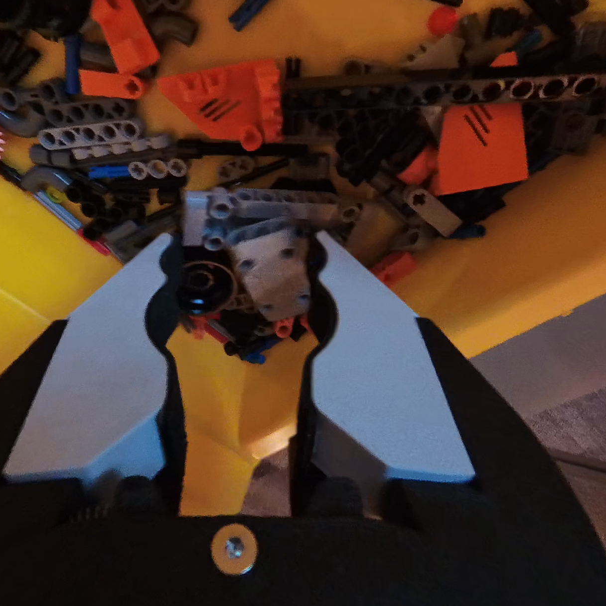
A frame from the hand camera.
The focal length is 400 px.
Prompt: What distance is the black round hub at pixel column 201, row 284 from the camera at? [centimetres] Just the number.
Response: 14.4

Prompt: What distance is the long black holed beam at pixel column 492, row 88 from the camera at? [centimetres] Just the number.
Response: 12.1

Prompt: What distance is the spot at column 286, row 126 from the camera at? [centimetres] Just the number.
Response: 13.4

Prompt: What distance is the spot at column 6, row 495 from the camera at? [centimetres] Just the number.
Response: 5.7

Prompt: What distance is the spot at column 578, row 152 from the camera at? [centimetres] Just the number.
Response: 14.0

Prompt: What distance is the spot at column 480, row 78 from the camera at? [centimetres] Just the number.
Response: 11.7

